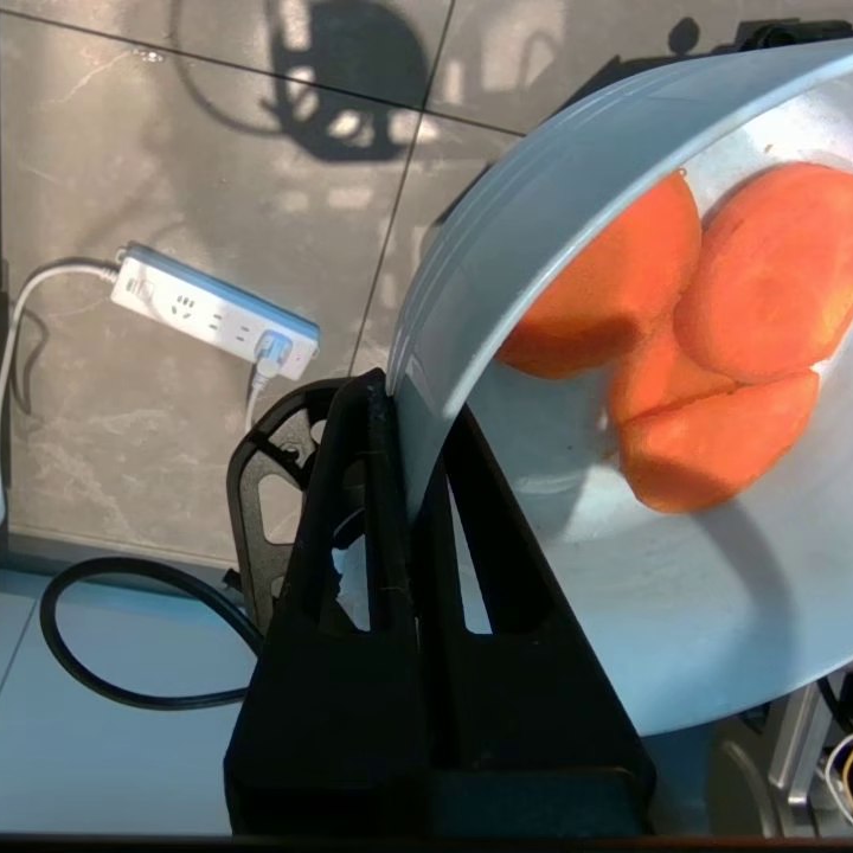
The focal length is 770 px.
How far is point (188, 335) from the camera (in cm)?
81.4
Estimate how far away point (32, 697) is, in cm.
80.4
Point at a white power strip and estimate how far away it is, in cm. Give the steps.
Location: (216, 312)
Edges: (119, 270), (314, 354)
Apparent span = √((314 - 119)² + (354 - 270)²) = 212 px
True span ≈ 20.9 cm
Distance from the camera = focal length × true span / apparent span = 770 × 20.9 / 212 = 75.9 cm
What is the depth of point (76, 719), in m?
0.801
